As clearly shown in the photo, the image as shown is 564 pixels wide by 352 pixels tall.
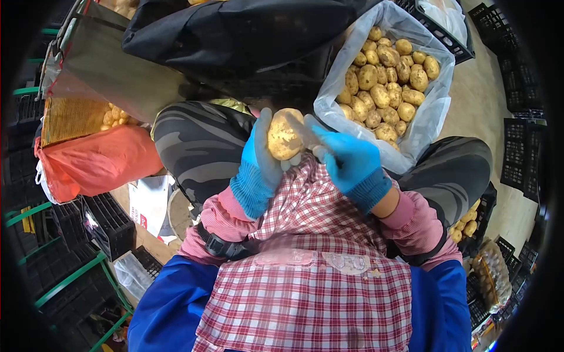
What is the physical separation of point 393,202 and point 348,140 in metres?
0.117

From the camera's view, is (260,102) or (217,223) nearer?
(217,223)

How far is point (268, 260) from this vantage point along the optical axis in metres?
0.200

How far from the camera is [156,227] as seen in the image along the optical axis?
3.015 ft

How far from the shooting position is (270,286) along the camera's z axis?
163 mm

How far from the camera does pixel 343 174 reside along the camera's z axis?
24.1cm

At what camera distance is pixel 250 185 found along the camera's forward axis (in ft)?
0.883

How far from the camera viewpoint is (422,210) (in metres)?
0.216

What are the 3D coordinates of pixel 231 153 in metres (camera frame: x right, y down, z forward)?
(-0.080, -0.035, 0.312)

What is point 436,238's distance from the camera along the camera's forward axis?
7.70 inches

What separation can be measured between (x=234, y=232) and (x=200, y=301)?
0.450 ft

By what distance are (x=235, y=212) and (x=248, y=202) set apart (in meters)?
0.031

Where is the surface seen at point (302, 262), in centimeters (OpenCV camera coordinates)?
(3.1, 10.4, 19.1)

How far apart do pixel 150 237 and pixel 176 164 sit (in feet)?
3.454

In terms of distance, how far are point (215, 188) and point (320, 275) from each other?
22.0 centimetres

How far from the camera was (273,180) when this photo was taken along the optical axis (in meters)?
0.287

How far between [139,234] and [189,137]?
1.218 m

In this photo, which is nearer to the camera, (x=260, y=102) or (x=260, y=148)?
(x=260, y=148)

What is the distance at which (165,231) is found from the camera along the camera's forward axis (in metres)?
0.730

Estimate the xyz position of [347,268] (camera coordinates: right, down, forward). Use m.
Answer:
(0.083, 0.112, 0.177)
